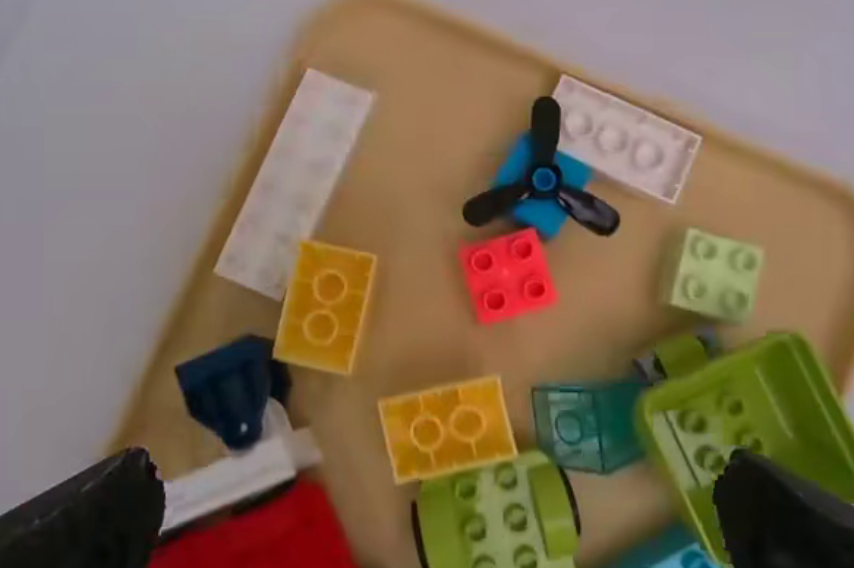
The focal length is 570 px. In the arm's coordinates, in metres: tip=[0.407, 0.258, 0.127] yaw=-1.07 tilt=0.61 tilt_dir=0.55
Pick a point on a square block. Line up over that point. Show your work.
Square block: pixel (509, 275)
Going straight down, the gripper lands at: (446, 412)
Offset right in the picture ≈ 0.026 m
Offset up in the picture ≈ 0.053 m
Picture right, in the arm's axes = (cos(yaw), sin(yaw)) = (cos(-1.07), sin(-1.07)) = (0.480, -0.877)
Picture up, in the arm's axes = (-sin(yaw), cos(yaw)) = (0.877, 0.480)
Move = offset right · picture right + offset up · picture up = 0.026 · (0.480, -0.877) + 0.053 · (0.877, 0.480) = (0.059, 0.003) m
New position = tip + move = (0.407, 0.258) + (0.059, 0.003) = (0.466, 0.261) m
Length of the move = √(0.059² + 0.003²) = 0.059 m
Lined up to begin with (within 0.02 m)? 0.059 ≥ 0.02, so no
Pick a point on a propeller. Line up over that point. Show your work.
Propeller: pixel (545, 180)
Going straight down, the gripper lands at: (446, 412)
Offset right in the picture ≈ 0.040 m
Offset up in the picture ≈ 0.090 m
Picture right, in the arm's axes = (cos(yaw), sin(yaw)) = (cos(-1.07), sin(-1.07)) = (0.480, -0.877)
Picture up, in the arm's axes = (-sin(yaw), cos(yaw)) = (0.877, 0.480)
Move = offset right · picture right + offset up · picture up = 0.040 · (0.480, -0.877) + 0.090 · (0.877, 0.480) = (0.098, 0.008) m
New position = tip + move = (0.407, 0.258) + (0.098, 0.008) = (0.505, 0.266) m
Length of the move = √(0.098² + 0.008²) = 0.098 m
Lined up to begin with (within 0.02 m)? 0.098 ≥ 0.02, so no
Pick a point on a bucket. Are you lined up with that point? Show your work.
Bucket: pixel (771, 409)
Going straight down, the gripper lands at: (446, 412)
Offset right in the picture ≈ 0.125 m
Offset up in the picture ≈ 0.000 m
Picture right, in the arm's axes = (cos(yaw), sin(yaw)) = (cos(-1.07), sin(-1.07)) = (0.480, -0.877)
Picture up, in the arm's axes = (-sin(yaw), cos(yaw)) = (0.877, 0.480)
Move = offset right · picture right + offset up · picture up = 0.125 · (0.480, -0.877) + 0.000 · (0.877, 0.480) = (0.060, -0.110) m
New position = tip + move = (0.407, 0.258) + (0.060, -0.110) = (0.467, 0.148) m
Length of the move = √(0.060² + (-0.110)²) = 0.125 m
Lined up (within 0.02 m)? 0.125 ≥ 0.02, so no
